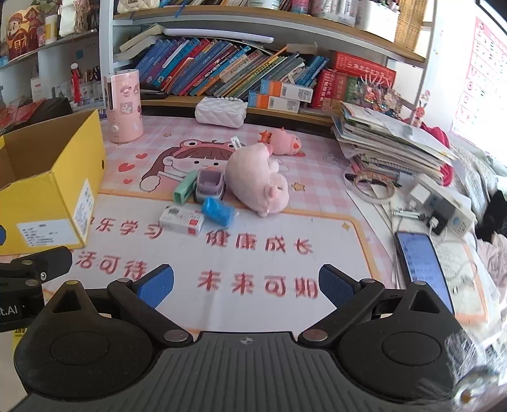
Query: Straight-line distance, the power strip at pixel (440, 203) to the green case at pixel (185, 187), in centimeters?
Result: 46.0 cm
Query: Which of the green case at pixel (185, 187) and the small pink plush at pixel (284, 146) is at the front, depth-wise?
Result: the green case
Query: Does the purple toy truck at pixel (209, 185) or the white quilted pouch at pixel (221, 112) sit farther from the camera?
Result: the white quilted pouch
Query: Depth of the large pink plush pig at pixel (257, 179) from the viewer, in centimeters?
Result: 31.5 cm
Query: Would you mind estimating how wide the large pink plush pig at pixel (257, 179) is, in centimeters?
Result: 7.2 cm
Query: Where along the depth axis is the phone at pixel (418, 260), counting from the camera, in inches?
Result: 10.9 in
